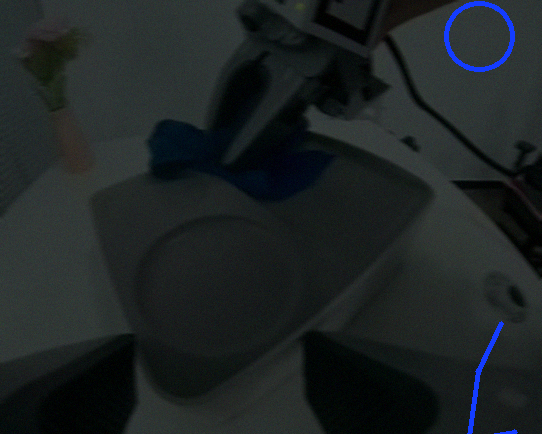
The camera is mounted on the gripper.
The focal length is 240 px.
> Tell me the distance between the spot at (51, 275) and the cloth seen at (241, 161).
25.2 centimetres.
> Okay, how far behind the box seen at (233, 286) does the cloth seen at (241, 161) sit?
7.4 centimetres.
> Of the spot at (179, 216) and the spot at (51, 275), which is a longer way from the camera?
The spot at (51, 275).
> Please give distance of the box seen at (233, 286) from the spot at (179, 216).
6.8 centimetres.
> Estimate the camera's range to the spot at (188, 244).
14.5 centimetres.
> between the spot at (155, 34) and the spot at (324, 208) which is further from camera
The spot at (155, 34).
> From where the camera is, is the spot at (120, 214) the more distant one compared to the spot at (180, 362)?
Yes.
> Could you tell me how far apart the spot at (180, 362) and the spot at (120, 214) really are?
12.3 centimetres.
